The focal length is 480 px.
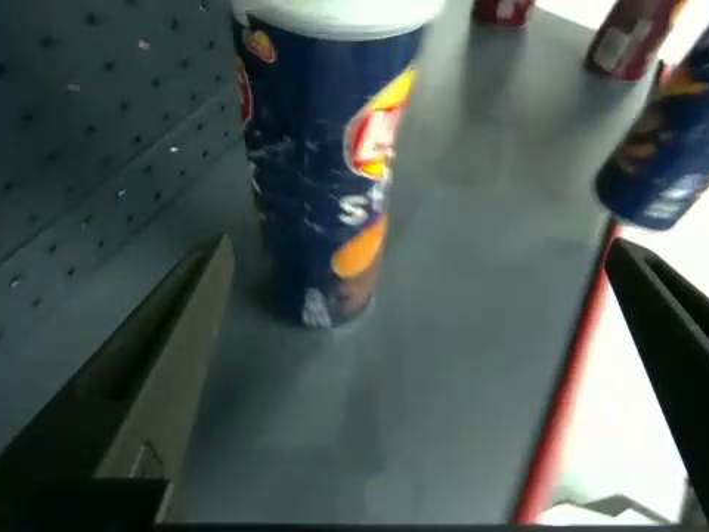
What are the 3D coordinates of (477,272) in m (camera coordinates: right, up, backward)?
(0.086, -0.005, -0.336)

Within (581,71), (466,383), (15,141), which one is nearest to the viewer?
(15,141)

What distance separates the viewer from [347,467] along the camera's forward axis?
259 millimetres

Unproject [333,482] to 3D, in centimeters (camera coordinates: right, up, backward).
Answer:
(-1.1, -11.4, -25.4)

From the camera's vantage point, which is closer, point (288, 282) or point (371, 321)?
point (288, 282)

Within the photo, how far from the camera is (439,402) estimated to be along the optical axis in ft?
0.918

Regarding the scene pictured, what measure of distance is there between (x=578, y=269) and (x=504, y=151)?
5.07 inches

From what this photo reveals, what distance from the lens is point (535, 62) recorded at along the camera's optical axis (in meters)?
0.494

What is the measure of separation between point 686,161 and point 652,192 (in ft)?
0.092

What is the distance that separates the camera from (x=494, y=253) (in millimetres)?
346

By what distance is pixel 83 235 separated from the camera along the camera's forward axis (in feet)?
0.982

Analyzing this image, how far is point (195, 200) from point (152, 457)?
0.304 meters

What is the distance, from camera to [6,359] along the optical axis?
286 mm

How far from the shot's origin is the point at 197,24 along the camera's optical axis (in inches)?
11.94

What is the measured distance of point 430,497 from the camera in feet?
0.818

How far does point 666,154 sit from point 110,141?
329mm

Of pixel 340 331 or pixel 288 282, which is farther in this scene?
pixel 340 331

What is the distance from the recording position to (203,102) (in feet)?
1.108

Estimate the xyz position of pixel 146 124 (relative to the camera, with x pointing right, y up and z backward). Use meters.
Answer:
(-0.126, 0.086, -0.305)

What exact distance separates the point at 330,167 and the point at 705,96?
220 mm

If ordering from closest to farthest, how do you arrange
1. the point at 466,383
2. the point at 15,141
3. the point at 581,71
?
the point at 15,141
the point at 466,383
the point at 581,71

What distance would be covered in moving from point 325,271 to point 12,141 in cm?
15.8

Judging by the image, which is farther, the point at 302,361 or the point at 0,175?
the point at 302,361
